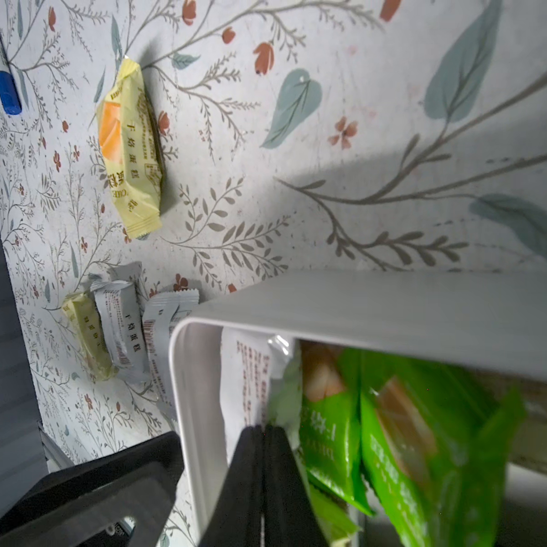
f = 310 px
Between the bright green cookie packet at column 436, row 428 and the white packet at column 260, row 377, the one closer to the camera is the bright green cookie packet.
The span of the pale yellow packet at column 126, row 133 from edge to edge is 35 mm.
The depth of the pale yellow packet at column 126, row 133 is 173 mm.
